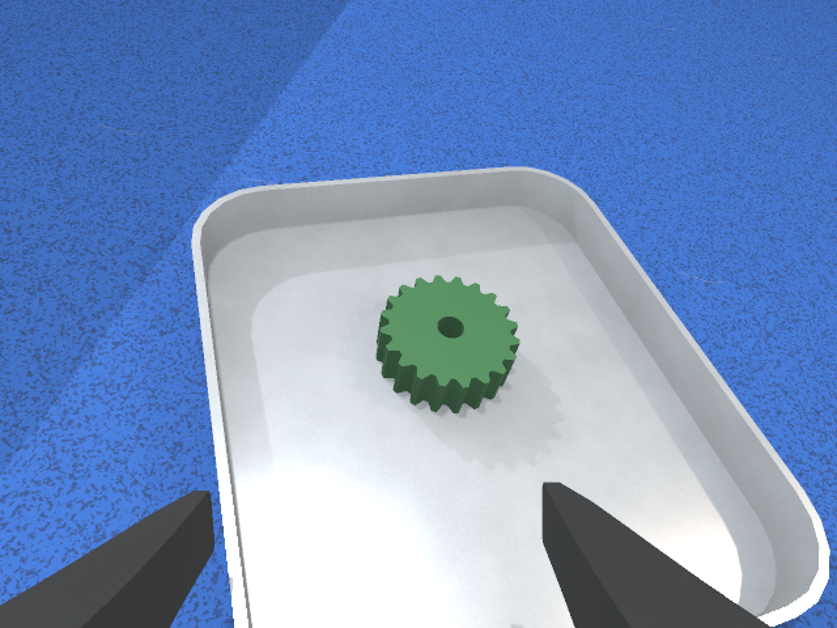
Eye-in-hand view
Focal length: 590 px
By how much, and which way, is the spot at pixel <735, 321> off to the side of the gripper?
[1] 16.5 centimetres to the right
[2] 16.5 centimetres to the left
Answer:
[1] 16.5 centimetres to the right
Based on the wrist camera, what up or down move of the end effector aligns it with the gear at pixel <440, 357>, in cm?
Answer:
1.6 centimetres up
What distance lies between the tray at pixel <467, 483> and the tips of the gripper?
[1] 8.2 centimetres
[2] 1.1 centimetres
[3] 2.2 centimetres
[4] 4.2 centimetres
Answer:
[1] 8.2 centimetres
What's the fingertip-to-target distance if the target is the spot at pixel <438, 424>?
[1] 9.1 centimetres
[2] 4.4 centimetres
Answer:
[1] 9.1 centimetres
how much left or right till im lined up with the gear at pixel <440, 357>
In cm, please.
Answer:
1.8 centimetres to the right
How much reach is still needed along the approach axis to get level with the gear at pixel <440, 357>?
[1] 2.3 centimetres
[2] 17.6 centimetres
[3] 4.6 centimetres
[4] 8.9 centimetres
Answer:
[4] 8.9 centimetres
How much does the wrist need to advance for the fingertips to be even with the spot at pixel <199, 191>?
[1] 17.1 centimetres
[2] 35.8 centimetres
Answer:
[1] 17.1 centimetres
